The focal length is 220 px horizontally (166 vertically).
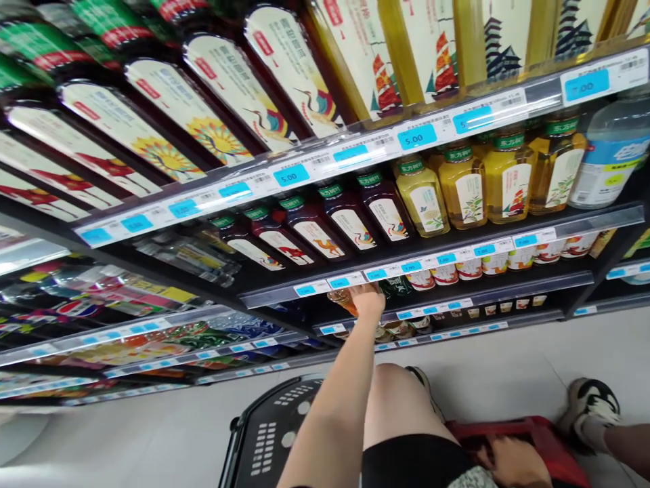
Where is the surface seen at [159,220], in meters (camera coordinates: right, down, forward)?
(-0.213, -0.043, 0.375)

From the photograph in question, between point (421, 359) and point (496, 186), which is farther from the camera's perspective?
point (421, 359)

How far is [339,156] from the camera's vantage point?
0.842 ft

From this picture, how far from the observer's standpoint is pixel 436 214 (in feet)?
1.232

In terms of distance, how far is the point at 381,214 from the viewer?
1.287 feet

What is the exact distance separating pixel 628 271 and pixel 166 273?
3.643 feet

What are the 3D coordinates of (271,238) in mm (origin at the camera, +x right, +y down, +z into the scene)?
(-98, -15, 474)

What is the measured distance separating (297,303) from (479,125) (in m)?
0.862

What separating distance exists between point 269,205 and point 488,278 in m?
0.647

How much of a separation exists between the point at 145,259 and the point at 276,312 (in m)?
0.346

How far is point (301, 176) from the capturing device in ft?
0.924

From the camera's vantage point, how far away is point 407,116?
0.223 meters

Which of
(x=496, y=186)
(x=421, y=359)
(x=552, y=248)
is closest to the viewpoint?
(x=496, y=186)

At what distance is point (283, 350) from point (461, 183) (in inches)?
47.91

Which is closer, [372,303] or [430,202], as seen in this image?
[430,202]

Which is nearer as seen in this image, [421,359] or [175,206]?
[175,206]

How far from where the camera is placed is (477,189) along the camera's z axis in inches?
12.52

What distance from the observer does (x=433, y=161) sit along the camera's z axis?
38.9 centimetres

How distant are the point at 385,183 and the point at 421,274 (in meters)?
0.354

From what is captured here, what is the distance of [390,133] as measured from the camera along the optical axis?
22.7cm

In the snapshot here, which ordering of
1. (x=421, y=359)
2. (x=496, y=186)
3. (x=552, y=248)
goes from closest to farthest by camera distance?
(x=496, y=186) < (x=552, y=248) < (x=421, y=359)

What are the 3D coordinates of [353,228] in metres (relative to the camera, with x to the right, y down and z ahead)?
(0.056, -0.040, 0.423)

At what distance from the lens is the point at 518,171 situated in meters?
0.270
